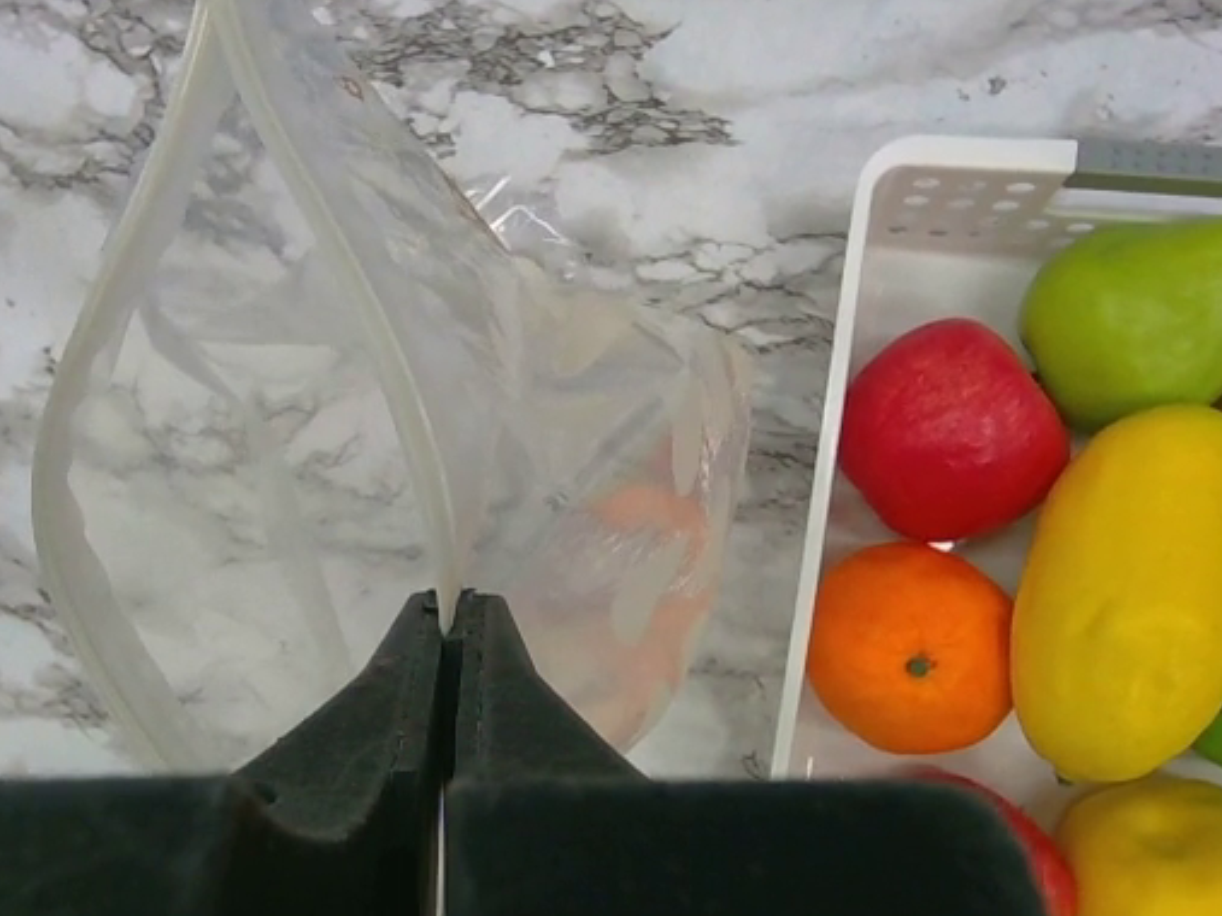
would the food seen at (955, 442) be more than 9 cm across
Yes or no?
No.
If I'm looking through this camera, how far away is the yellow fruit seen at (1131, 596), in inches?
The camera is separated from the yellow fruit seen at (1131, 596) by 10.8 in.
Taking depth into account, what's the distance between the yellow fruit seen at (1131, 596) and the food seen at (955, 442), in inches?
The actual distance between the yellow fruit seen at (1131, 596) and the food seen at (955, 442) is close to 2.7 in.
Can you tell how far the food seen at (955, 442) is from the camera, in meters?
The food seen at (955, 442) sits 0.307 m from the camera.
